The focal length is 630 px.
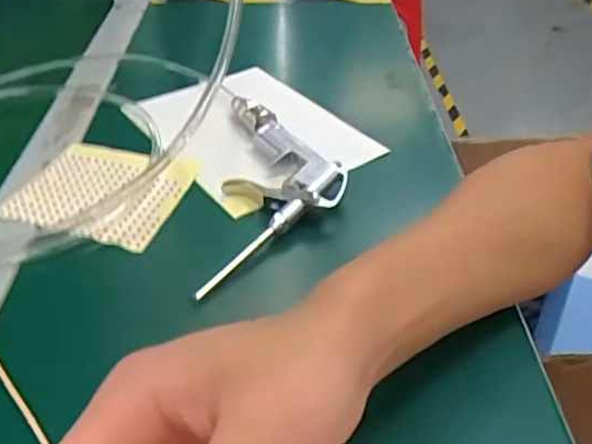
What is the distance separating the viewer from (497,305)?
340mm

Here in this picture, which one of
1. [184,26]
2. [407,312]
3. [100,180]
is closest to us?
[407,312]

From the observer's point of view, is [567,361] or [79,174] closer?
[79,174]

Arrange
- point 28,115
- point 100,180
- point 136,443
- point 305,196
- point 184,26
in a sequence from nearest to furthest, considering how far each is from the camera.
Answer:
point 136,443 → point 305,196 → point 100,180 → point 28,115 → point 184,26

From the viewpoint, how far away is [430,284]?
0.289 metres

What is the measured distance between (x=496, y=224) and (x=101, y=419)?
0.727ft

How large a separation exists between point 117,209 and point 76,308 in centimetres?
8.2

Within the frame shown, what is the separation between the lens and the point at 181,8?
0.773m

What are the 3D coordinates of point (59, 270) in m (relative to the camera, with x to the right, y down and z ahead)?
(-0.147, 0.030, 0.384)

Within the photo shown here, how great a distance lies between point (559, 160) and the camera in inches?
14.96

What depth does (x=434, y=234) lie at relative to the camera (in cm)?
31.6

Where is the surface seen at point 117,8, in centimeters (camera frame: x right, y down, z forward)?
(-22.2, -26.6, 75.7)

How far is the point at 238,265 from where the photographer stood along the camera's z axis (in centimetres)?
38.4

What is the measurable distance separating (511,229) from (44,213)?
0.302m

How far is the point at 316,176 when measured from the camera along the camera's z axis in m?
0.431

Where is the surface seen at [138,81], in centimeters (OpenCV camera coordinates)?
(-15.3, -13.6, 59.5)

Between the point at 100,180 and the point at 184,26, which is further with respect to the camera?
the point at 184,26

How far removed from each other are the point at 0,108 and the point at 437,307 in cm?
42.0

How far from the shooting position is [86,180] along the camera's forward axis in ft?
1.512

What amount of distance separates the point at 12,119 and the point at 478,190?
0.398 m

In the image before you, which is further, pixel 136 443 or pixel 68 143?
pixel 68 143

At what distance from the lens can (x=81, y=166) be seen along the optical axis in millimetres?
472

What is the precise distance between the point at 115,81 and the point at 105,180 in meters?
0.170
